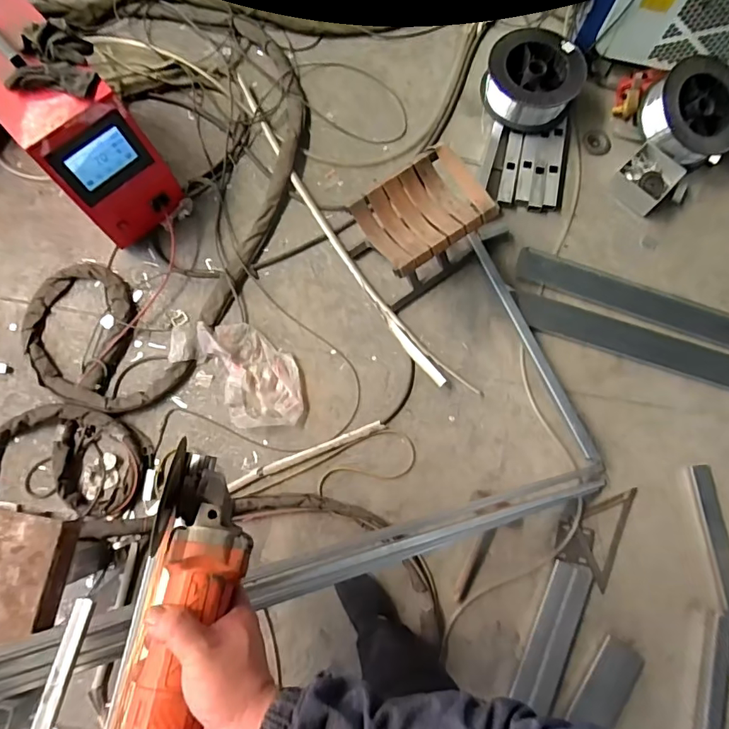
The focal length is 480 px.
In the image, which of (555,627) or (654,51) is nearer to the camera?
(555,627)

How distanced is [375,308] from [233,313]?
413 mm

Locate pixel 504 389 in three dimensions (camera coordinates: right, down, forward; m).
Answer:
(0.395, 0.071, 1.353)

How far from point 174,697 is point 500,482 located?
1072mm

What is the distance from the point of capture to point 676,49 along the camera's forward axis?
1418mm

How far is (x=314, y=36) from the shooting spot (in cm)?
158.9

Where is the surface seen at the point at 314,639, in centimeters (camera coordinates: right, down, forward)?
(-12.7, 70.6, 122.6)

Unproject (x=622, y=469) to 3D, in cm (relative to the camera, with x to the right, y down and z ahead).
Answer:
(72.9, 29.7, 135.2)

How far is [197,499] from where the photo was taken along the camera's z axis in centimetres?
43.9

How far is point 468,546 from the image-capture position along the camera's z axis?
125.3cm

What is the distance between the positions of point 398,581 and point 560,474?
52.1cm

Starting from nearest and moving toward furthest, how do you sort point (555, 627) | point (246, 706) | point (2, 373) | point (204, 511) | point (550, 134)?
1. point (246, 706)
2. point (204, 511)
3. point (555, 627)
4. point (2, 373)
5. point (550, 134)

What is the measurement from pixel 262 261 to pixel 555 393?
3.018 ft

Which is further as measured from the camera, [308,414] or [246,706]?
[308,414]

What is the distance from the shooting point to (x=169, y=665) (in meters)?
0.379

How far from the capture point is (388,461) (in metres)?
1.313

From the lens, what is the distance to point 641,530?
4.174 ft

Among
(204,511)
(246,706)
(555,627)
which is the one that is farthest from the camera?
(555,627)

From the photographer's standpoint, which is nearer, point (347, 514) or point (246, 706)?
point (246, 706)

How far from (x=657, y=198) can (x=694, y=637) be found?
121.2 cm

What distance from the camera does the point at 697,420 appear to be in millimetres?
1363

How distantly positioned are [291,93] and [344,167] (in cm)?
31.3

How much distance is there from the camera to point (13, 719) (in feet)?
1.845
